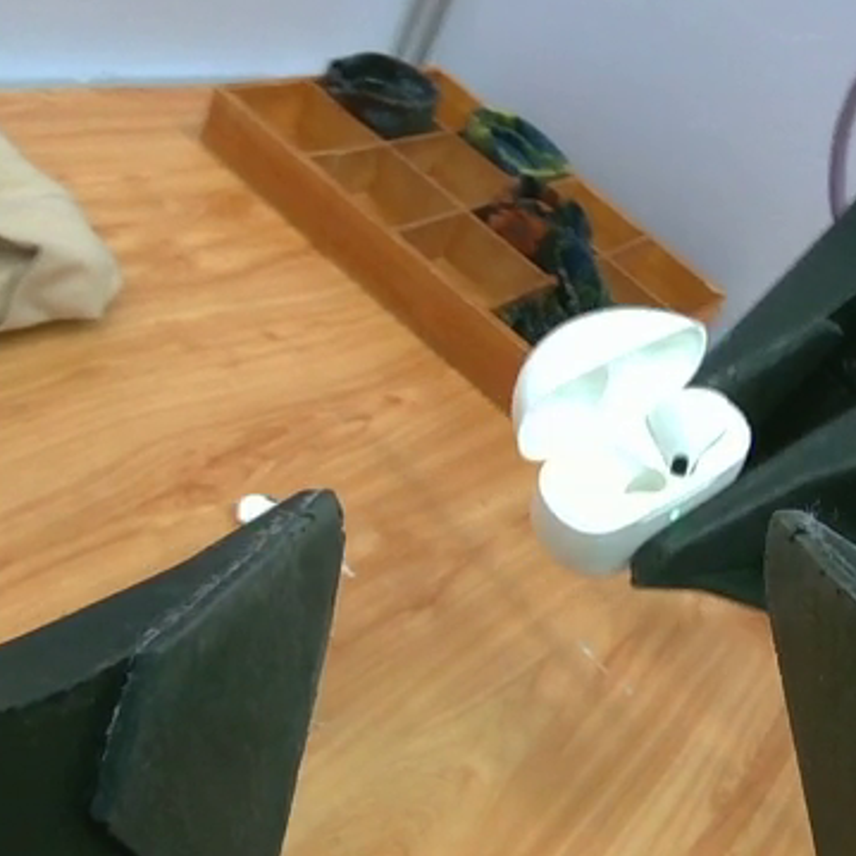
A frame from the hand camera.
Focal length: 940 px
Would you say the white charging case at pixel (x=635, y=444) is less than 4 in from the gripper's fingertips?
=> yes
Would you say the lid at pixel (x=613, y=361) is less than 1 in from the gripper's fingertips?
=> no
